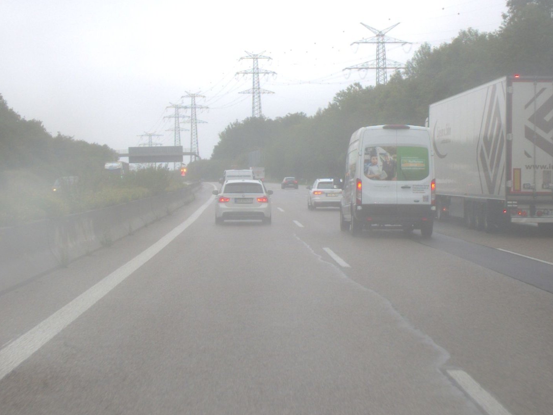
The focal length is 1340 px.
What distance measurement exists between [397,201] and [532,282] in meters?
3.81

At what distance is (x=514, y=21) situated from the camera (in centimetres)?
3165

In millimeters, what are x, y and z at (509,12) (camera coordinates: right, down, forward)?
(5546, -4614, 31819)

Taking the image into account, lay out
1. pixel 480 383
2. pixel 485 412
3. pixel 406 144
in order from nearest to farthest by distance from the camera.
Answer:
pixel 485 412
pixel 480 383
pixel 406 144

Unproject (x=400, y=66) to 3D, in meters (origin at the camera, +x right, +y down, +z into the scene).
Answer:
(2.98, -3.35, 31.99)

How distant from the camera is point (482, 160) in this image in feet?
106

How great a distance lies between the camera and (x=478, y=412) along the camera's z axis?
8817mm

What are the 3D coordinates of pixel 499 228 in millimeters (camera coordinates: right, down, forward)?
(5338, 491, 32099)

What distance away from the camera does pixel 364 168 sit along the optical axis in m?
31.8

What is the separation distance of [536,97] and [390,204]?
4.34m

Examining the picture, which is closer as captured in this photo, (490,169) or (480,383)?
(480,383)

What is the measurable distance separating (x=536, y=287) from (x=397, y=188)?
4.19 m

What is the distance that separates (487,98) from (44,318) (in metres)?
19.7

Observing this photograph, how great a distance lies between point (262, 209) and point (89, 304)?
2390 cm

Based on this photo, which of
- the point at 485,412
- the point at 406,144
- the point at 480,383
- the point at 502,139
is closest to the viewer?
the point at 485,412

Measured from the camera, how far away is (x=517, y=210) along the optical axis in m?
32.0

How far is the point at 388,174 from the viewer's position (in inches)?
1234

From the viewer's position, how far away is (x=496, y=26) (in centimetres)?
3187

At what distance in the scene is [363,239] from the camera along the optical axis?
31461 millimetres

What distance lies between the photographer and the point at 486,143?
32.0m

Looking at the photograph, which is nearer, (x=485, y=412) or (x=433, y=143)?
(x=485, y=412)

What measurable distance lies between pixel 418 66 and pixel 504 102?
7.27 ft

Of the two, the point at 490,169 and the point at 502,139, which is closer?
the point at 490,169
